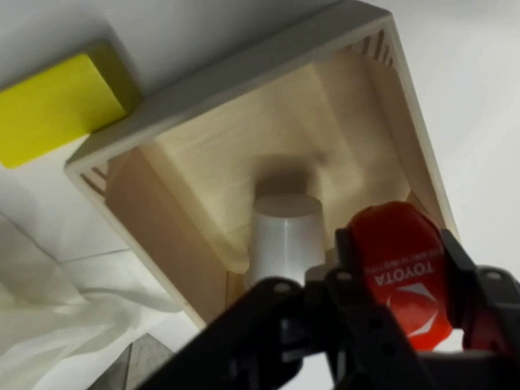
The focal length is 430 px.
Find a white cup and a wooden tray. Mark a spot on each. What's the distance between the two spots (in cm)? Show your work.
White cup: pixel (286, 242), depth ~ 20.5 cm
Wooden tray: pixel (294, 119), depth ~ 21.7 cm
Gap in the image plane ~ 6.2 cm
Depth gap = 21.7 - 20.5 = 1.2 cm
Distance = sqrt(gap in the image plane**2 + depth gap**2) = sqrt(6.2**2 + 1.2**2) = 6.3 cm
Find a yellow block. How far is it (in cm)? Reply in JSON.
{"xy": [80, 94], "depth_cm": 16.9}
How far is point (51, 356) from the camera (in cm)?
19.7
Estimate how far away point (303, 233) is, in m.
0.21
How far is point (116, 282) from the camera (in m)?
0.24
